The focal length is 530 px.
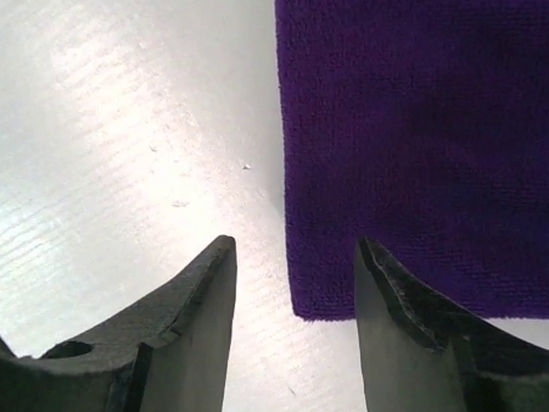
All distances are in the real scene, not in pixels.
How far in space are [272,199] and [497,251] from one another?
0.072m

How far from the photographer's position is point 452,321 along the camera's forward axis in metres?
0.086

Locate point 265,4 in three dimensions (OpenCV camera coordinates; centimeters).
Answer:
(-0.2, -6.0, 15.4)

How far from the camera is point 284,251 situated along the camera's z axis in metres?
0.179

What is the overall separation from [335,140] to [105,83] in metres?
0.077

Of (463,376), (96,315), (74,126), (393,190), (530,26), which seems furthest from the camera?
(96,315)

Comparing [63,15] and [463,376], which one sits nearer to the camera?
[463,376]

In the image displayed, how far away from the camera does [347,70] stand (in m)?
0.149

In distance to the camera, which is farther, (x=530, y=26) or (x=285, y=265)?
(x=285, y=265)

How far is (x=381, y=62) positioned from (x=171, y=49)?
65mm

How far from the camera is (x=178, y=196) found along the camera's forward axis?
17.9 cm

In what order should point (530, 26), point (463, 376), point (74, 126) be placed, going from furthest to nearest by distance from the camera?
point (74, 126)
point (530, 26)
point (463, 376)

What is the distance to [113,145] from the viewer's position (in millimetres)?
177

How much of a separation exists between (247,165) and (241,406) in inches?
3.72

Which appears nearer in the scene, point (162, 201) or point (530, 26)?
point (530, 26)

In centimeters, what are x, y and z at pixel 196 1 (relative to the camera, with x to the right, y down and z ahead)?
(-2.3, -6.2, 15.7)

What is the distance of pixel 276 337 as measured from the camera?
0.190 meters

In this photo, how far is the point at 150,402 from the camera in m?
0.066

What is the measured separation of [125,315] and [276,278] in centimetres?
9.5

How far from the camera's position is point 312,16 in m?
0.145

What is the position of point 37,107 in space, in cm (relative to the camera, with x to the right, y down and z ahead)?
(-7.9, -3.3, 17.7)

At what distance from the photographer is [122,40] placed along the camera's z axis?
16.5 cm

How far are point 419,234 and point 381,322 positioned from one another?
0.059 m
